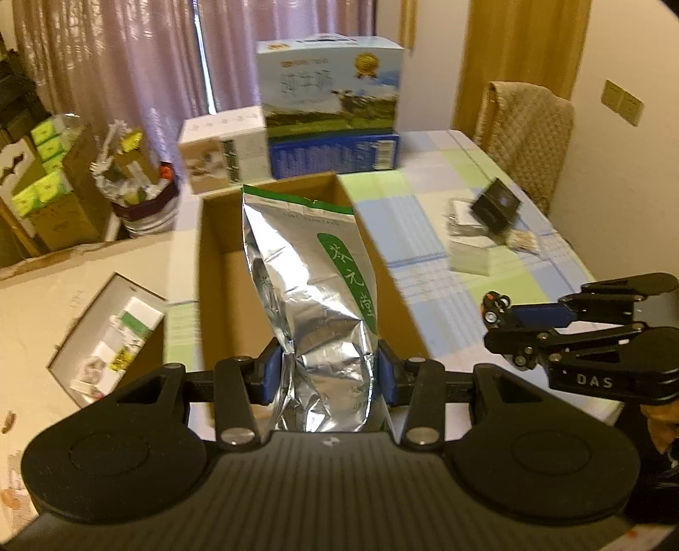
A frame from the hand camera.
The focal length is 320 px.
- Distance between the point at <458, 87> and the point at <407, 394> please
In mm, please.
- around 930 millimeters
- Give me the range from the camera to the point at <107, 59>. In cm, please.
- around 98.7 centimeters
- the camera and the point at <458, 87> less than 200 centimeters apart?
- yes
